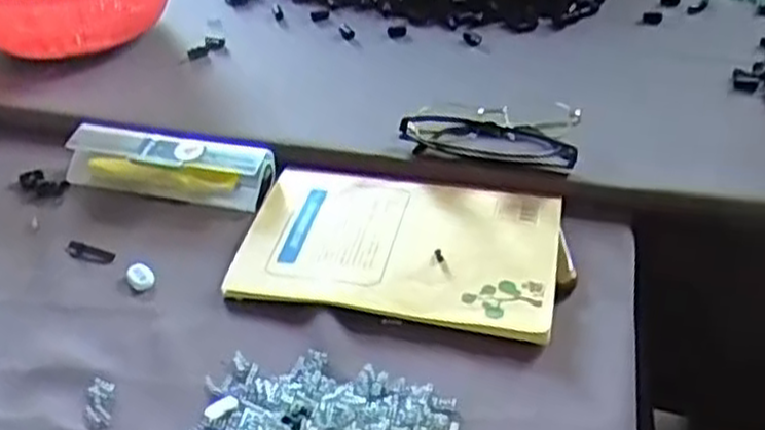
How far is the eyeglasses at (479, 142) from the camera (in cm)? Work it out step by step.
Opposite edges: (399, 135), (577, 149)
Real size ≈ 13.4 cm
Apparent size = √((577 − 399)² + (149 − 135)²) = 179 px
Focal length ≈ 820 px
Distance = focal length × real size ÷ apparent size = 820 × 13.4 ÷ 179 = 61.4 cm
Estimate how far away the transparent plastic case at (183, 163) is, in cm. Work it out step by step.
Opposite edges: (64, 145), (276, 174)
Real size ≈ 16.0 cm
Apparent size = √((276 − 64)² + (174 − 145)²) = 214 px
Distance = focal length × real size ÷ apparent size = 820 × 16.0 ÷ 214 = 61.3 cm
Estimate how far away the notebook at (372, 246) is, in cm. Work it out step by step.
Opposite edges: (245, 233), (557, 275)
Real size ≈ 21.0 cm
Apparent size = √((557 − 245)² + (275 − 233)²) = 315 px
Distance = focal length × real size ÷ apparent size = 820 × 21.0 ÷ 315 = 54.7 cm
